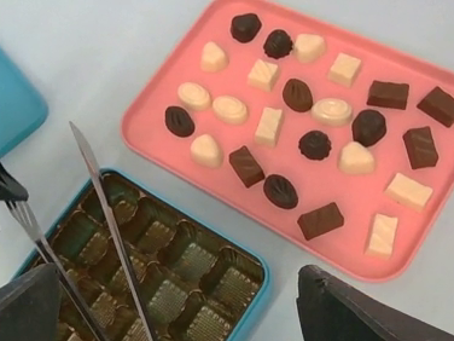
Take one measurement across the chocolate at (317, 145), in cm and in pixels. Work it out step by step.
Real span: about 2.8 cm
Edge pixels: (298, 145), (330, 145)
Span in the image = 330 - 298 = 32 px
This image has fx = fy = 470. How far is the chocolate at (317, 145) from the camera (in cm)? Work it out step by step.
Depth = focal length * real span / span in the image = 470 * 2.8 / 32 = 41.1 cm
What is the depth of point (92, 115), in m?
0.51
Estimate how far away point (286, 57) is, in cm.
48.9
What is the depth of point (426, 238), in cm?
40.1
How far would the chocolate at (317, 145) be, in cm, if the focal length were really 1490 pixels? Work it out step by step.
Depth = focal length * real span / span in the image = 1490 * 2.8 / 32 = 130.4 cm
